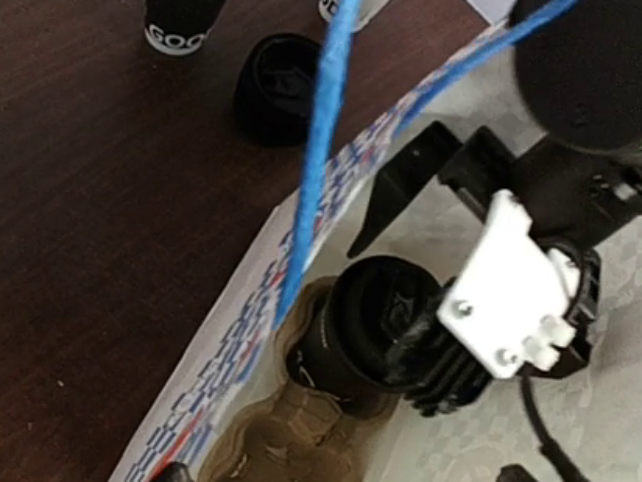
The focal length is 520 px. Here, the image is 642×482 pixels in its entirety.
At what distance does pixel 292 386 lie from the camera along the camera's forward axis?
368 millimetres

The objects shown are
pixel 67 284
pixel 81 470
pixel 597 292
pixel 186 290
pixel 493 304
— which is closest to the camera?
pixel 493 304

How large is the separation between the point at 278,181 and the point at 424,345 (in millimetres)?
313

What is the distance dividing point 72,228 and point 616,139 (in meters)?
0.38

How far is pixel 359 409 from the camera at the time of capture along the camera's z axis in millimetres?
374

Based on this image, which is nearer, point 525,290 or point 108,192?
point 525,290

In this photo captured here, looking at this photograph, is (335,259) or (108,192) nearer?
(335,259)

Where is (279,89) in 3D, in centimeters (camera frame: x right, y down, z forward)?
(-3.6, -13.1, 44.3)

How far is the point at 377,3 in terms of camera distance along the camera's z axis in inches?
21.21

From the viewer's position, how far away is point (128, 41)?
46.1cm

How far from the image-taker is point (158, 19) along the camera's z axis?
1.414 ft

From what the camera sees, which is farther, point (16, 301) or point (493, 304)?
point (16, 301)

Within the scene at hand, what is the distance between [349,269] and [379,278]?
0.02m

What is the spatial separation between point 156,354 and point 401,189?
23.5cm

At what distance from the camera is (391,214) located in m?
0.25

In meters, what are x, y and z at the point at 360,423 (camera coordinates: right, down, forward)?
(0.029, 0.135, 0.373)

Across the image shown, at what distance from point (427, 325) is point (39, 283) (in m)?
0.30

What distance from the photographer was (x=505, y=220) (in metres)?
0.20

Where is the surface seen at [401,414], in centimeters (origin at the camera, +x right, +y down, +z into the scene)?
(5.8, 12.7, 36.8)

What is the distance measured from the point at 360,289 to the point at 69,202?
244 millimetres

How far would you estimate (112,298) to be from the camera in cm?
37.6

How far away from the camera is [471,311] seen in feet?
0.59

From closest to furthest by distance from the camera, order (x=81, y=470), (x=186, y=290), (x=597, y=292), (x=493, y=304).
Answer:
(x=493, y=304)
(x=597, y=292)
(x=81, y=470)
(x=186, y=290)
